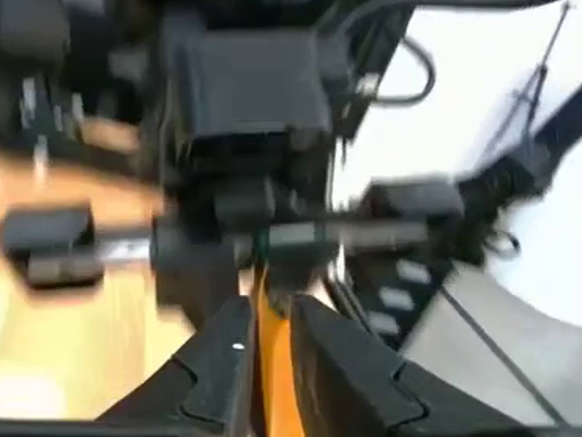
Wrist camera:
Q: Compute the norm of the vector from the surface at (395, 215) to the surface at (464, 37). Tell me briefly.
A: Roughly 3.09 metres in a straight line.
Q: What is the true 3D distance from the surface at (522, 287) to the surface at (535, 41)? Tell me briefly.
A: Approximately 1.32 metres.
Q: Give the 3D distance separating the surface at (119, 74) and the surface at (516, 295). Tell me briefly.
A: Estimated: 2.80 metres.
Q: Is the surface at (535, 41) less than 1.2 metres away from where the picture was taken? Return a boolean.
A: false
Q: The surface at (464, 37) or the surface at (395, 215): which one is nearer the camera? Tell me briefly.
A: The surface at (395, 215) is nearer.
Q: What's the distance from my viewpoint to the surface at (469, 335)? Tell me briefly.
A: The camera is 2.25 metres from the surface at (469, 335).
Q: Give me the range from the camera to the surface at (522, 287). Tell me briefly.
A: Approximately 3.01 metres.
